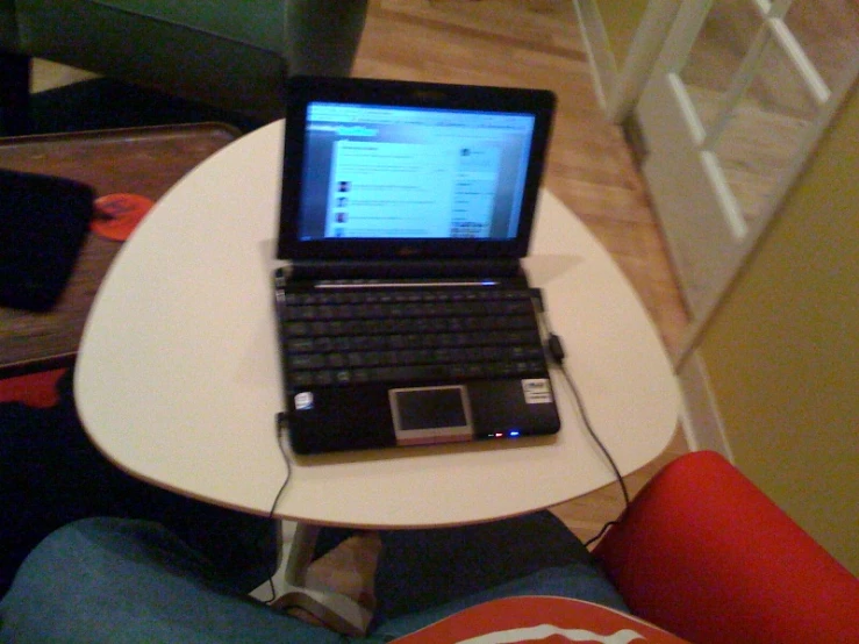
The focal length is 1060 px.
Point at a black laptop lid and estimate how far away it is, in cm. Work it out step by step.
Pixel: (410, 170)
Endpoints: (285, 177), (543, 163)
Size in pixels = sqrt((543 - 285)^2 + (177 - 163)^2) = 258 px
True size ≈ 25.3 cm
Distance from the camera = focal length * true size / size in pixels = 1060 * 25.3 / 258 = 103.9 cm
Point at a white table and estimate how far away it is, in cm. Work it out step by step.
Pixel: (228, 369)
Endpoints: (84, 331), (674, 420)
Size in pixels = sqrt((674 - 84)^2 + (420 - 331)^2) = 597 px
True size ≈ 56.8 cm
Distance from the camera = focal length * true size / size in pixels = 1060 * 56.8 / 597 = 100.9 cm
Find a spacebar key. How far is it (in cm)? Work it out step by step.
Pixel: (412, 372)
Endpoints: (370, 373), (450, 371)
Size in pixels = sqrt((450 - 370)^2 + (373 - 371)^2) = 80 px
True size ≈ 7.6 cm
Distance from the camera = focal length * true size / size in pixels = 1060 * 7.6 / 80 = 100.7 cm
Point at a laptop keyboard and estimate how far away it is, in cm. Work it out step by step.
Pixel: (410, 336)
Endpoints: (285, 336), (538, 334)
Size in pixels = sqrt((538 - 285)^2 + (336 - 334)^2) = 253 px
True size ≈ 24.6 cm
Distance from the camera = focal length * true size / size in pixels = 1060 * 24.6 / 253 = 103.1 cm
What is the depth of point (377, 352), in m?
1.01
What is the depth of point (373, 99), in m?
0.99
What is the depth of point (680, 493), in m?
1.05
